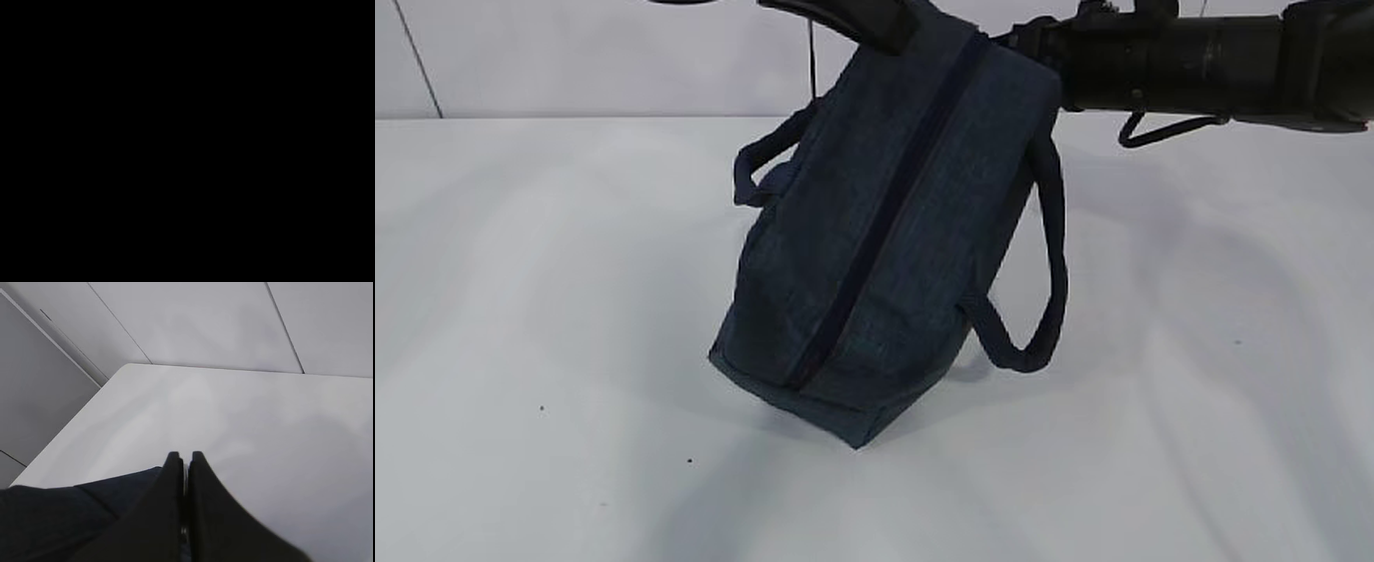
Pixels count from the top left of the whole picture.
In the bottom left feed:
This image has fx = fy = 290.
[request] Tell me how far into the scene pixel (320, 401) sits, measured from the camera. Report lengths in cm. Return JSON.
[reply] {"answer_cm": 34.3}
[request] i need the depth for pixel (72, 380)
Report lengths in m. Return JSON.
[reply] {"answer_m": 1.030}
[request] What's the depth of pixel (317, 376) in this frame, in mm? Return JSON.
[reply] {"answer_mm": 370}
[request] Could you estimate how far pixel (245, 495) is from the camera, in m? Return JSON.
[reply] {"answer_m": 0.320}
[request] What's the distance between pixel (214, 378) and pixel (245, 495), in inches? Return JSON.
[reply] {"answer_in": 9.4}
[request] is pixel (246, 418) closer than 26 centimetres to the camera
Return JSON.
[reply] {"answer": false}
